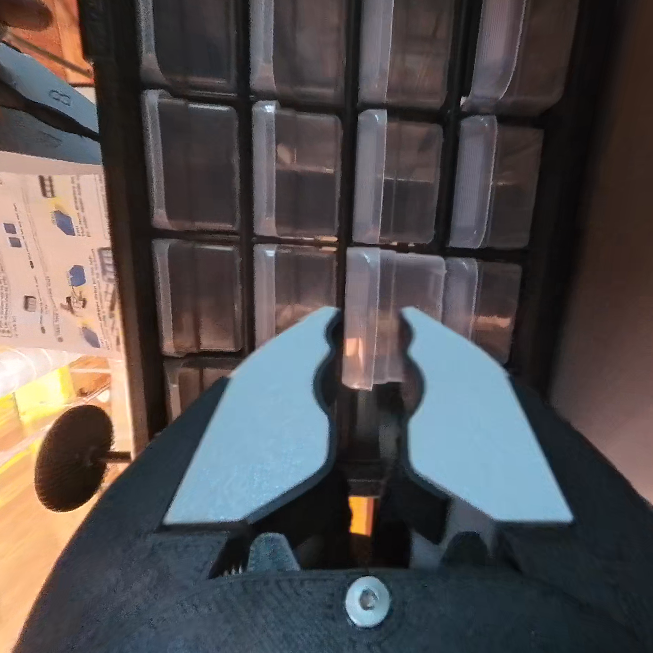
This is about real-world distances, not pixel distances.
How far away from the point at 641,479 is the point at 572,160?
0.132 metres

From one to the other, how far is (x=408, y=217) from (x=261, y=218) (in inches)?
2.66

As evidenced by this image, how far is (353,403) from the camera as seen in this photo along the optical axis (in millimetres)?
197

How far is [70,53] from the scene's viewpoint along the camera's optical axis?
374.1 centimetres

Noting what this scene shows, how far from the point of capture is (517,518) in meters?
0.058

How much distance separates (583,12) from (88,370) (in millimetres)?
4092

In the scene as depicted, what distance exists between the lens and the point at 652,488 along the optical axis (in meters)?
0.112

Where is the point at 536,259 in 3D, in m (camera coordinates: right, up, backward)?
(0.101, 0.032, -0.171)

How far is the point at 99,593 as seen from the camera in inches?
2.24

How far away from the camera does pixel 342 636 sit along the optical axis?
0.045 m

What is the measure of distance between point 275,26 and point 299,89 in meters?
0.023

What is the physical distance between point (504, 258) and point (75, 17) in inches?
188.98

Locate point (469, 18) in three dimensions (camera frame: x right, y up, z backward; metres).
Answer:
(0.061, 0.129, -0.158)

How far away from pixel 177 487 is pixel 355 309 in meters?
0.126

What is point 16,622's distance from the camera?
3262 mm

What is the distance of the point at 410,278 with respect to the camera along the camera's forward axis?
181mm

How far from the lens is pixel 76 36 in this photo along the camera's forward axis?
11.974 feet

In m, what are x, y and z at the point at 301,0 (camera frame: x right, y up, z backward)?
(-0.008, 0.133, -0.163)
